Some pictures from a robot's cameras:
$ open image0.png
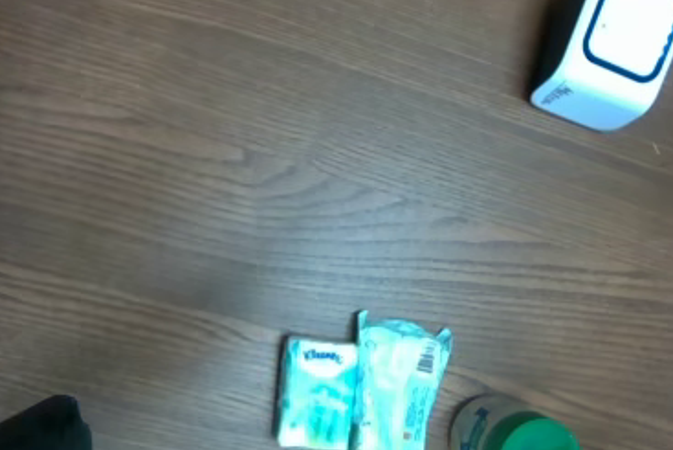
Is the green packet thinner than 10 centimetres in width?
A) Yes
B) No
A
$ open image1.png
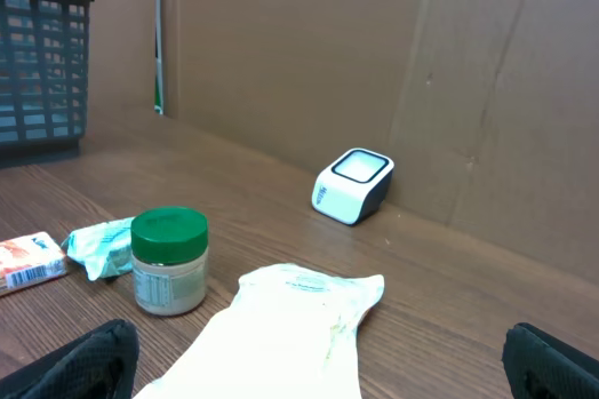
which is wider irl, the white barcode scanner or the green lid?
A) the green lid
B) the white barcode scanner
B
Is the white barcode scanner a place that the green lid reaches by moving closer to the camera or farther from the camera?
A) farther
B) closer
A
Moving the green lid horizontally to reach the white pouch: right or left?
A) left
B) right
B
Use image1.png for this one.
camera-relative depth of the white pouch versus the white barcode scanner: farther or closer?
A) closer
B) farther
A
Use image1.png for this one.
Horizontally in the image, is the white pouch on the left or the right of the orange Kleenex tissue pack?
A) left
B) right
B
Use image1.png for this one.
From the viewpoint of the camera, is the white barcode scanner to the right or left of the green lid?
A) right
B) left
A
